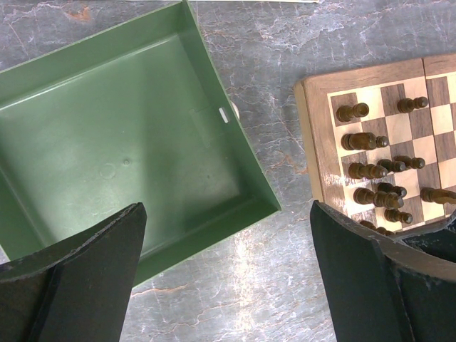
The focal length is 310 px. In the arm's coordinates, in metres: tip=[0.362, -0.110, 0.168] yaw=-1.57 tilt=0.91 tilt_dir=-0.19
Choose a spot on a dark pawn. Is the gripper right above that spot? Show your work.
Dark pawn: pixel (370, 171)
Spot straight below the gripper: (191, 191)
Error right in the image ≈ 0.176 m
Error up in the image ≈ 0.020 m
Image right, in the arm's axes = (cos(yaw), sin(yaw)) = (cos(-1.57), sin(-1.57)) = (0.001, -1.000)
Image up, in the arm's axes = (-sin(yaw), cos(yaw)) = (1.000, 0.001)
Move = error right × image right + error up × image up = 0.176 × (0.001, -1.000) + 0.020 × (1.000, 0.001) = (0.020, -0.176) m
Goal = tip + move = (0.362, -0.110) + (0.020, -0.176) = (0.382, -0.286) m
Distance to move = √(0.020² + (-0.176)²) = 0.177 m
Lined up (within 0.02 m)? 0.177 ≥ 0.02, so no
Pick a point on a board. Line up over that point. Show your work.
Board: pixel (433, 133)
Spot straight below the gripper: (191, 191)
Error right in the image ≈ 0.263 m
Error up in the image ≈ 0.062 m
Image right, in the arm's axes = (cos(yaw), sin(yaw)) = (cos(-1.57), sin(-1.57)) = (0.001, -1.000)
Image up, in the arm's axes = (-sin(yaw), cos(yaw)) = (1.000, 0.001)
Move = error right × image right + error up × image up = 0.263 × (0.001, -1.000) + 0.062 × (1.000, 0.001) = (0.062, -0.263) m
Goal = tip + move = (0.362, -0.110) + (0.062, -0.263) = (0.424, -0.373) m
Distance to move = √(0.062² + (-0.263)²) = 0.270 m
Already lined up (within 0.02 m)? 0.270 ≥ 0.02, so no
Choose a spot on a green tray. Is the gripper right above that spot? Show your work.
Green tray: pixel (87, 133)
Spot straight below the gripper: (191, 191)
Error right in the image ≈ -0.094 m
Error up in the image ≈ 0.053 m
Image right, in the arm's axes = (cos(yaw), sin(yaw)) = (cos(-1.57), sin(-1.57)) = (0.001, -1.000)
Image up, in the arm's axes = (-sin(yaw), cos(yaw)) = (1.000, 0.001)
Move = error right × image right + error up × image up = -0.094 × (0.001, -1.000) + 0.053 × (1.000, 0.001) = (0.053, 0.094) m
Goal = tip + move = (0.362, -0.110) + (0.053, 0.094) = (0.415, -0.016) m
Distance to move = √(0.053² + 0.094²) = 0.108 m
Lined up (within 0.02 m)? 0.108 ≥ 0.02, so no
